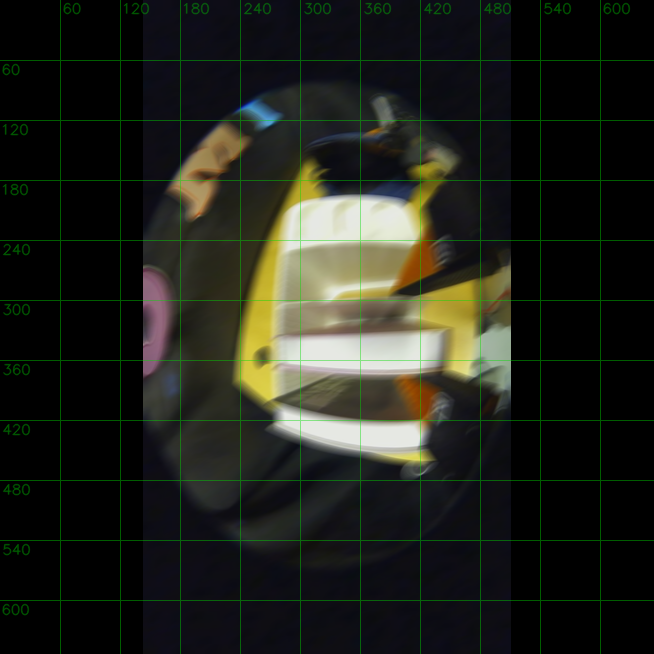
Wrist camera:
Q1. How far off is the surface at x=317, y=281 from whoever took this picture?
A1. Estimated at 33.0 cm.

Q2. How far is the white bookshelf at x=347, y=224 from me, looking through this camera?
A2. Roughly 21.0 cm from the viewpoint.

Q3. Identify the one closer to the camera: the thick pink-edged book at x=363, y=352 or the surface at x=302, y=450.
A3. That would be the thick pink-edged book at x=363, y=352.

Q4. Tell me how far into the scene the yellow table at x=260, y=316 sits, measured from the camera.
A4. The depth is 45.3 cm.

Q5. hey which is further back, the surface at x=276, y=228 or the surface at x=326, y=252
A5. I'd go with the surface at x=276, y=228.

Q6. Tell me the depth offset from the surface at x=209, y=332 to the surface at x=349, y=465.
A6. By about 20.5 cm.

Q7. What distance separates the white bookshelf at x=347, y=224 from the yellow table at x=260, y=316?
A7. approx 38.2 cm

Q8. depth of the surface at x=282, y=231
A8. The depth is 46.7 cm.

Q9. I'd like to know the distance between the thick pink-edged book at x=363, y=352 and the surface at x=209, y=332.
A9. Roughly 42.7 cm.

